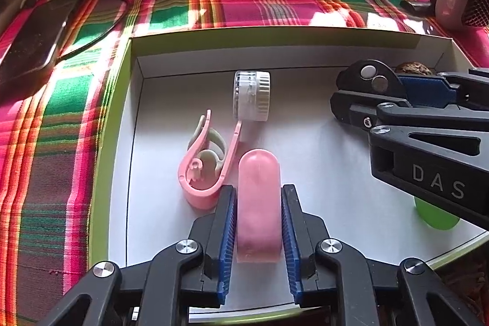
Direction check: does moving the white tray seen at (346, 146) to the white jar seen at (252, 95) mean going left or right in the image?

left

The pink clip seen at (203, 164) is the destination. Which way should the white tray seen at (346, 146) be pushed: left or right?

left

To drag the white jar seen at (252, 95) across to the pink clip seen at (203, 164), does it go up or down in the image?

down

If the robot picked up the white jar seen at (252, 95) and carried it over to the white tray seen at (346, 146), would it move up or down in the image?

down

